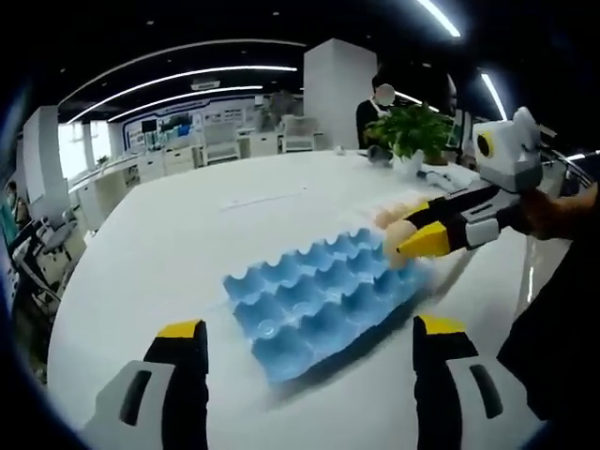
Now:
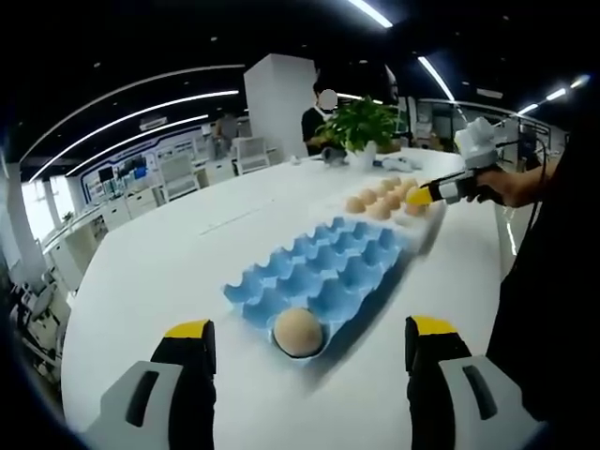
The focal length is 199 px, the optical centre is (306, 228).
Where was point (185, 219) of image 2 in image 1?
[213, 189]
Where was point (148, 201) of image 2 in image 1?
[186, 159]
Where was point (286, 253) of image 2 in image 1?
[299, 256]
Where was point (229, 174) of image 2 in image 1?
[272, 149]
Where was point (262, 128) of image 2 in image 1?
[314, 109]
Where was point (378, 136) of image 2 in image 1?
[428, 146]
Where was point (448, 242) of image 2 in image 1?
[468, 286]
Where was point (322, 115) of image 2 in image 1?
[377, 110]
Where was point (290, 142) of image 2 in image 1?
[341, 128]
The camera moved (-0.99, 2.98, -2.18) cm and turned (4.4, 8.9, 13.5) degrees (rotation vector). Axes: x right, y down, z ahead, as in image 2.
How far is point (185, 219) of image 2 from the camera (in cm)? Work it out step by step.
Match in image 1: (213, 189)
Lens distortion: too large to triangulate
Estimated depth ≈ 56.7 cm
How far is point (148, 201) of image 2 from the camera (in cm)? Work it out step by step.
Match in image 1: (186, 159)
Lens distortion: too large to triangulate
Estimated depth ≈ 186.4 cm
